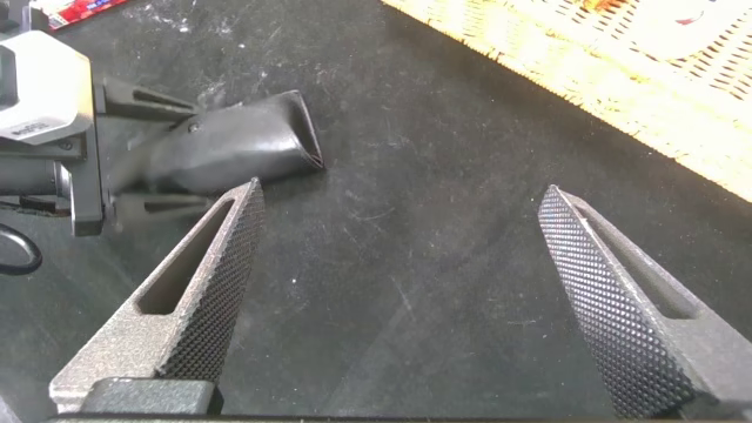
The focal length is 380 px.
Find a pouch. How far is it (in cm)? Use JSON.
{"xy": [235, 134], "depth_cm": 28.3}
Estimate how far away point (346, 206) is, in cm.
29.2
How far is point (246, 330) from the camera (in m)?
0.29
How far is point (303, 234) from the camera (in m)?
0.29
